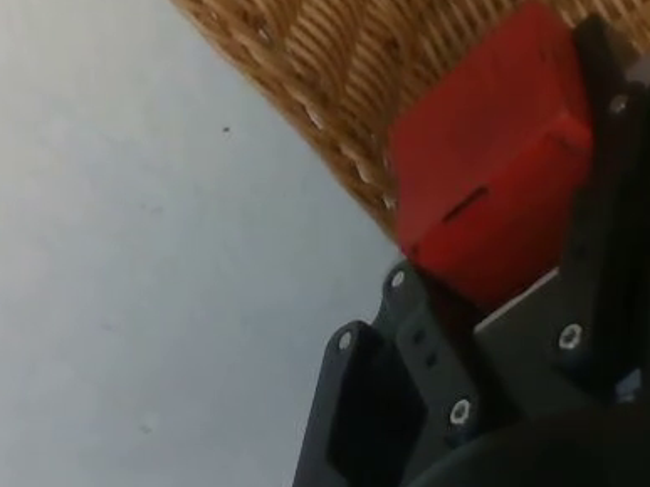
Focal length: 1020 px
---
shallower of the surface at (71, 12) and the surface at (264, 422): The surface at (71, 12).
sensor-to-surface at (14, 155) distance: 41.0 cm.
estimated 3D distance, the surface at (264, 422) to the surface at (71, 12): 22.0 cm.
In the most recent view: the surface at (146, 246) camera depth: 43.4 cm.
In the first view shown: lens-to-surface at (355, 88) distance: 33.2 cm.
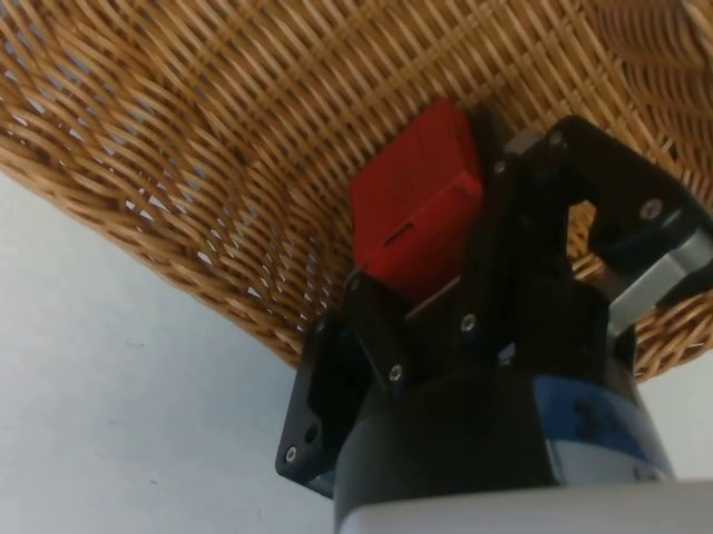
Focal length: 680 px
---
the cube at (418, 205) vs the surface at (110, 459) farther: The surface at (110, 459).
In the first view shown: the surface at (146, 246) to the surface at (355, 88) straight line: 14.2 cm.
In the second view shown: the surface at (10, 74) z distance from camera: 20.5 cm.
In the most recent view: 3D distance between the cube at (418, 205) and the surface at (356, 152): 5.2 cm.
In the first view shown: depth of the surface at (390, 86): 34.3 cm.
